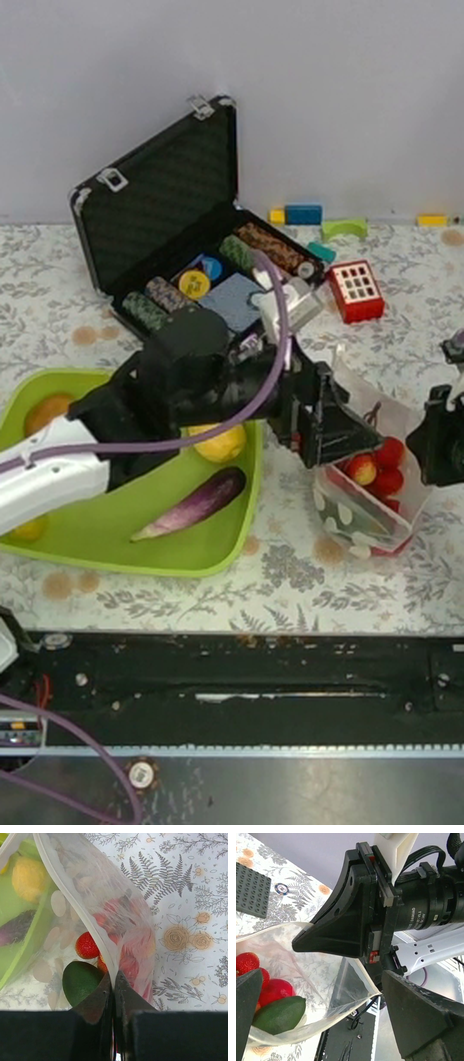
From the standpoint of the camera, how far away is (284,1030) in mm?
277

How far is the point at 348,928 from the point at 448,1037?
0.145 meters

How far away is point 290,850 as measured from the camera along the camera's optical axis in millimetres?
622

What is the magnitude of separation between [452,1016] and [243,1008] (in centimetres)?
10.1

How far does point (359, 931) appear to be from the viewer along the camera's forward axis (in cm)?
20.4

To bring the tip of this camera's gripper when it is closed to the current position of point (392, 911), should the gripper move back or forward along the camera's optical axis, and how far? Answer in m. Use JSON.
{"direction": "forward", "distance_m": 0.019}

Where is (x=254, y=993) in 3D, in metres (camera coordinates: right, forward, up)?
(-0.062, 0.126, -0.031)

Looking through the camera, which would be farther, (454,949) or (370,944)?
(454,949)

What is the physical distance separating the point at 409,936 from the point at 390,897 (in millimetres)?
630

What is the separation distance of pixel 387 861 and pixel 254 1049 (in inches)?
14.21

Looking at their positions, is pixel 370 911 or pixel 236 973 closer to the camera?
pixel 370 911

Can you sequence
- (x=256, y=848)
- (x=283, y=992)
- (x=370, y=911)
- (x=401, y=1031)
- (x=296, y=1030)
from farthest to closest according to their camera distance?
1. (x=256, y=848)
2. (x=283, y=992)
3. (x=296, y=1030)
4. (x=370, y=911)
5. (x=401, y=1031)

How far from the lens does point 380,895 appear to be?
6.52 inches

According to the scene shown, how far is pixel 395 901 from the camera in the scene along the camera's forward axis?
156mm

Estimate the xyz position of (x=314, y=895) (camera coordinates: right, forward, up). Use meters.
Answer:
(-0.107, 0.605, 0.156)

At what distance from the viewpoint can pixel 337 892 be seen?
0.649 feet

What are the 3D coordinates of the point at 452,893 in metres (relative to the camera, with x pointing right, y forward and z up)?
(0.086, 0.186, 0.046)

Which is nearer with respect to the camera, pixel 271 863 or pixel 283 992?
pixel 283 992

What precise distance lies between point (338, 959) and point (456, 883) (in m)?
0.391

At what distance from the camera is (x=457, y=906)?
188 mm

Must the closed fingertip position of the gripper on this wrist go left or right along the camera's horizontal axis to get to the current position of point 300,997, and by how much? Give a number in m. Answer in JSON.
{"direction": "left", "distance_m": 0.058}

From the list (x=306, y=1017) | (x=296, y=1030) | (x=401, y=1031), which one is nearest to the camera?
(x=401, y=1031)

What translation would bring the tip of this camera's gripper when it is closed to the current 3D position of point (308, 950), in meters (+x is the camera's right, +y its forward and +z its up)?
(-0.027, 0.084, 0.016)

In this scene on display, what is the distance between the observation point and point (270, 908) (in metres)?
0.490

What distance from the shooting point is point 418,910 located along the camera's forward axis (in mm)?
188

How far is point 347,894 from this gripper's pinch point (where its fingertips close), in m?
0.072
